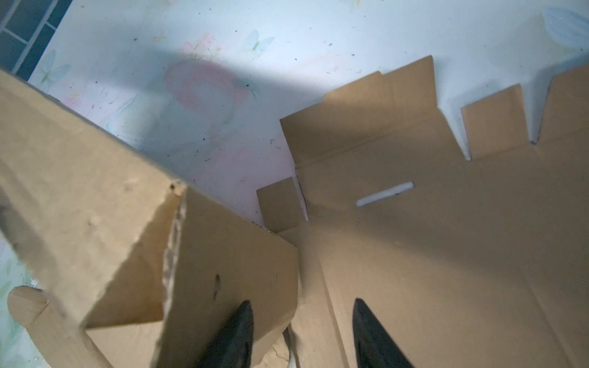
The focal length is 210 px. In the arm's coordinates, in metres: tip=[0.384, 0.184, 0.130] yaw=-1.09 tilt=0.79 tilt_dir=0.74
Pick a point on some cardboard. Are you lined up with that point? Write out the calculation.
Cardboard: at (463, 257)
Where the gripper would land if it went straight down: (327, 283)
Error right in the image ≈ 0.117 m
Error up in the image ≈ 0.021 m
Image right, in the arm's axes = (cos(yaw), sin(yaw)) = (cos(-1.09), sin(-1.09)) = (0.462, -0.887)
Image up, in the arm's axes = (-sin(yaw), cos(yaw)) = (0.887, 0.462)
Move = error right × image right + error up × image up = 0.117 × (0.462, -0.887) + 0.021 × (0.887, 0.462) = (0.073, -0.094) m
Target = tip + move = (0.384, 0.184) + (0.073, -0.094) = (0.457, 0.090) m
Length of the move = √(0.073² + (-0.094)²) = 0.119 m
Lined up (within 0.02 m)? 0.119 ≥ 0.02, so no
